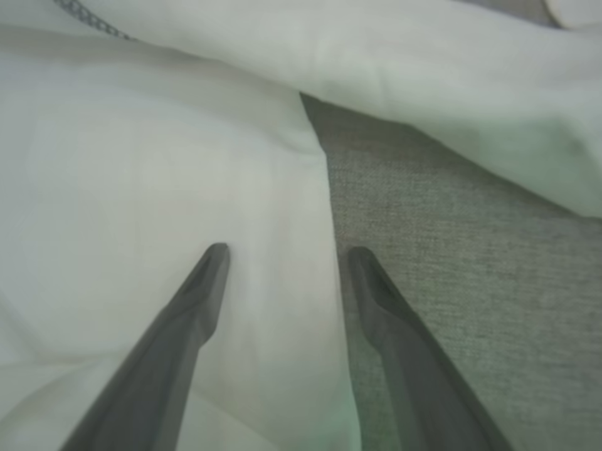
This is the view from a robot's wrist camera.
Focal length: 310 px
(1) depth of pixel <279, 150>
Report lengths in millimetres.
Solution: Pixel <279, 150> sits about 107 millimetres away.
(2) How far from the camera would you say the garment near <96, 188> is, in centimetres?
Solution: I'd estimate 11 centimetres.
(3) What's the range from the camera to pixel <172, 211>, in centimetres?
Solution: The camera is 11 centimetres from pixel <172, 211>.
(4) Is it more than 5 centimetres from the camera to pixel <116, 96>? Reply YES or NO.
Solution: YES.
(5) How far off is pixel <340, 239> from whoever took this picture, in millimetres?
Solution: 103 millimetres.
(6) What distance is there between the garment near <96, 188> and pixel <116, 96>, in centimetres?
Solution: I'd say 4 centimetres.
